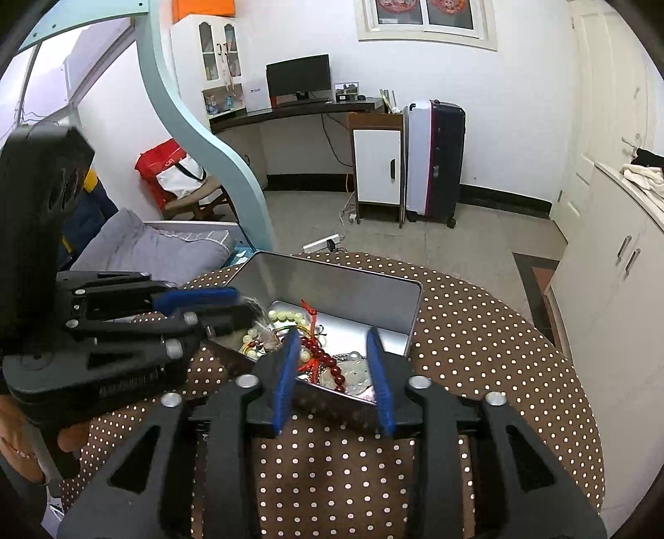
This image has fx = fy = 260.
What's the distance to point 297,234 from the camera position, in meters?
~1.643 meters.

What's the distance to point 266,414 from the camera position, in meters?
~0.066 meters.

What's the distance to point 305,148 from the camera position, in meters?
~2.017 meters.

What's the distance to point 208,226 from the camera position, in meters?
~0.791 meters.

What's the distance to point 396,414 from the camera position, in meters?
~0.063 meters.

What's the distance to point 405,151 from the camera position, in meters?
~1.304 meters.

